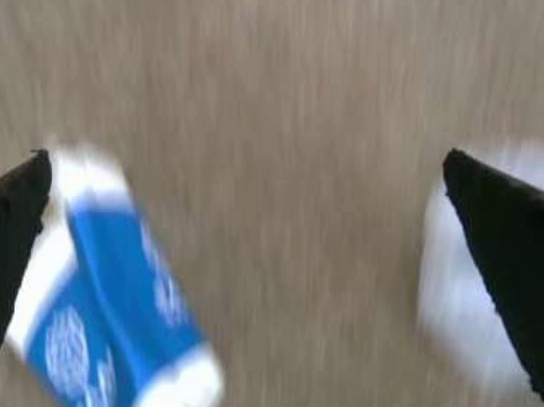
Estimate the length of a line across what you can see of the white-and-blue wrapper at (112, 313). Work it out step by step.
Actual size: about 7.7 cm
Endpoints: (25, 358), (176, 282)
Size in the image = sqrt((176 - 25)^2 + (358 - 282)^2) = 169 px
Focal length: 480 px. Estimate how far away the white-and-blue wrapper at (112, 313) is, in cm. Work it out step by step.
Depth = focal length * actual size / size in the image = 480 * 7.7 / 169 = 21.9 cm
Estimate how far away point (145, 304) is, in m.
0.223
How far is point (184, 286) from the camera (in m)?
0.225
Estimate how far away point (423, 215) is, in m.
0.220
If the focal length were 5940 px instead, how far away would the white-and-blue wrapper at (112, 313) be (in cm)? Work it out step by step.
Depth = focal length * actual size / size in the image = 5940 * 7.7 / 169 = 270.6 cm
